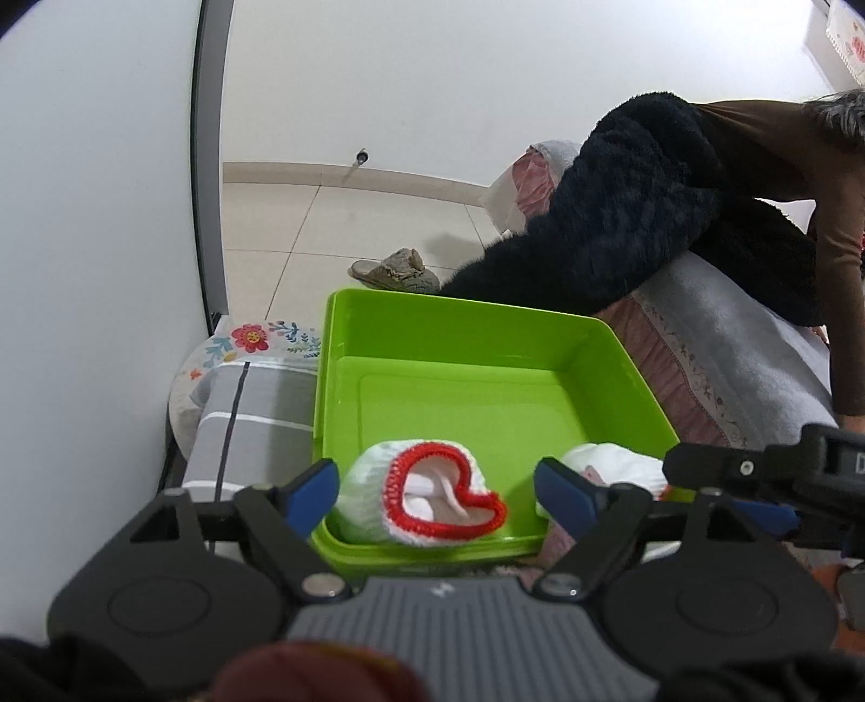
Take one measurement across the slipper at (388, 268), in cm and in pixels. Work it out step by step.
Actual size ≈ 21.6 cm
Opposite edges: (351, 265), (434, 272)
Size in the image = √((434 - 351)² + (272 - 265)²) = 83 px
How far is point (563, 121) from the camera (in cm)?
125.7
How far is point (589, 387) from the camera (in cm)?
35.5
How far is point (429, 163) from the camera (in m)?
1.378
